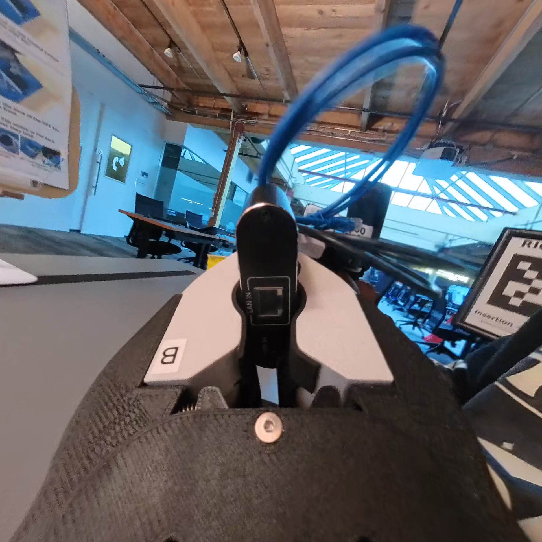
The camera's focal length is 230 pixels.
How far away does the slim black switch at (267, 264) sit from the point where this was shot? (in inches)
3.3 in.
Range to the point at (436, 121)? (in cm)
357.9 cm.
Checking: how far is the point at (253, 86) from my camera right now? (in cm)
405.4 cm.
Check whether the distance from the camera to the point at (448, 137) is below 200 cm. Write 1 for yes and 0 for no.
0
